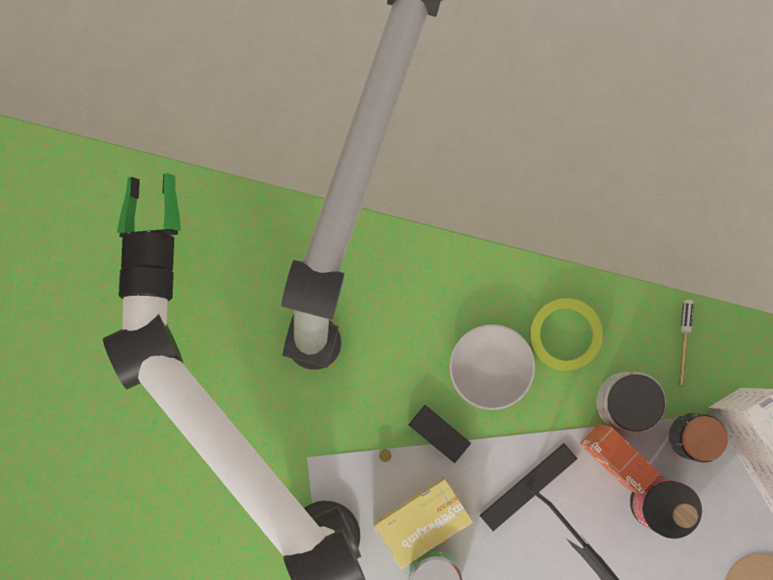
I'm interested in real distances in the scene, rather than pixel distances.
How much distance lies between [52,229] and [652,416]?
899 millimetres

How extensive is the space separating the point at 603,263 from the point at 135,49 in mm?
903

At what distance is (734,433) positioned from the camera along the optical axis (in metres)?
2.865

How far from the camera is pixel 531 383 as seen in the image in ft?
9.644

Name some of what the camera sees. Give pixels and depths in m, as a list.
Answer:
- jar (631,402): 2.835 m
- box (422,522): 2.886 m

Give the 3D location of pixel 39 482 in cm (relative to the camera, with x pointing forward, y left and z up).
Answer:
(296.7, 49.8, -27.6)

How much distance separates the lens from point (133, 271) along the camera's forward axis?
275.0 centimetres

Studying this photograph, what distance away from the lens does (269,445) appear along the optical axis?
296.9 cm

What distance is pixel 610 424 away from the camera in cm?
290.6

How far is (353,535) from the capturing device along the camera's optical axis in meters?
2.926

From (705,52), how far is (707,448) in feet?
3.375

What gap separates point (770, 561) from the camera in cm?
295.4

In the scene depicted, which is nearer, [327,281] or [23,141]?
[327,281]

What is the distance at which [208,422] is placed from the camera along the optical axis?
8.837 ft

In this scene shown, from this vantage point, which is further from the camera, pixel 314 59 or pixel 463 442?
pixel 314 59

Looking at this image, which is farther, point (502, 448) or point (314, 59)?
point (314, 59)

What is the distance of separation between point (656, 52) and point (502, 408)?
954 mm

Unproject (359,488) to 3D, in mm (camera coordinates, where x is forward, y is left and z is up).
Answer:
(2963, 38, -284)
